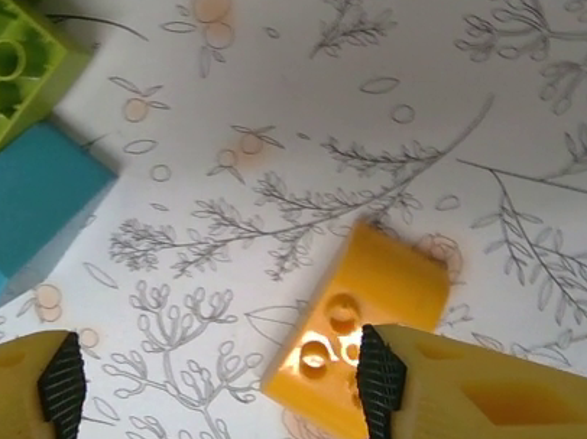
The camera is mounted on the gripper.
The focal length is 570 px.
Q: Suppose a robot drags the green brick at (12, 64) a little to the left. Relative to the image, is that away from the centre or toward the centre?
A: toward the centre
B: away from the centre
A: B
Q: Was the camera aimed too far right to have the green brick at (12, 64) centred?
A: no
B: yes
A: B
